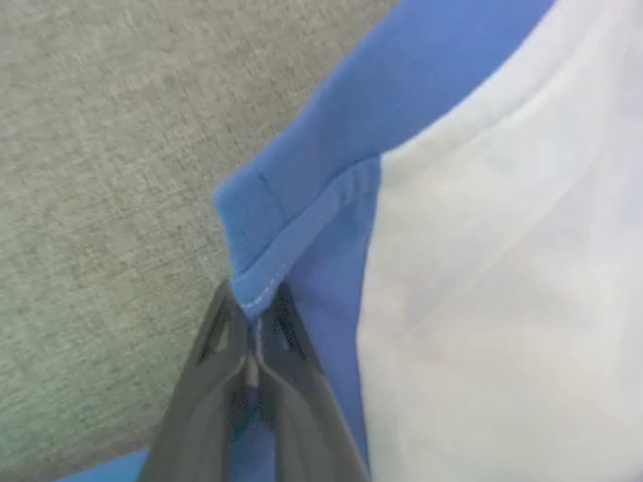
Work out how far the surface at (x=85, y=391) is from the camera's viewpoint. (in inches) Roughly 3.5 in.
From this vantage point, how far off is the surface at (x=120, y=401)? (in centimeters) Depth: 9.1 cm.
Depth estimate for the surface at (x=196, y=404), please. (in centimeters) That's 6.7 cm.
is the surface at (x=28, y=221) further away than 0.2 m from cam no
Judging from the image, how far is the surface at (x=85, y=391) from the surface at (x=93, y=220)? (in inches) About 1.4 in apart.
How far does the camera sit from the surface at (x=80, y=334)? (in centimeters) It's about 9.0 cm away.
